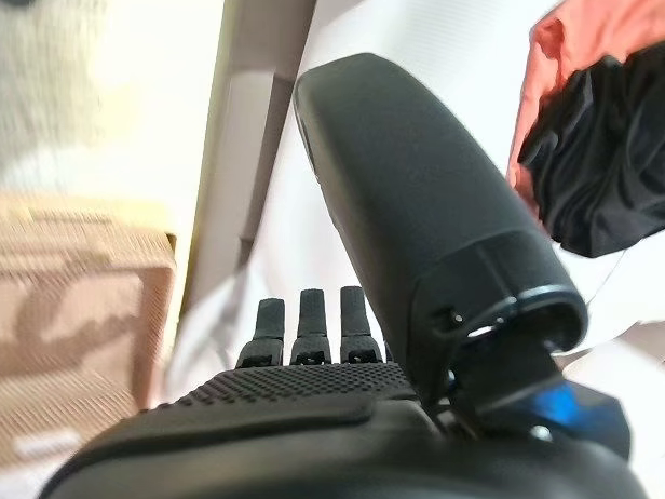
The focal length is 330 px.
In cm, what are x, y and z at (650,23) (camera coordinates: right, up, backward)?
(31.4, 22.3, -31.5)

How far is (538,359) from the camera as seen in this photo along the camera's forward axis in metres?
0.05

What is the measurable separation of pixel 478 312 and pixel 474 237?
12 mm

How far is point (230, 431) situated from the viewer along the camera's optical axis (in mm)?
52

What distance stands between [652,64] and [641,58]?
0.53 inches

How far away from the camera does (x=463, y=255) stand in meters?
0.05

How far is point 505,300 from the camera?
0.05 m

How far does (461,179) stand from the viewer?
6.0 centimetres

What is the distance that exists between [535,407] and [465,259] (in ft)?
0.08

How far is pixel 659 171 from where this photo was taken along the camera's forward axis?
347 mm

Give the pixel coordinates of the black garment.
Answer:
(601, 174)

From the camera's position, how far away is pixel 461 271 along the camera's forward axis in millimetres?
52

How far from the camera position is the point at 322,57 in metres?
0.34

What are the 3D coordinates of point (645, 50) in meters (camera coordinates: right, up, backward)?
(0.316, 0.202, -0.326)
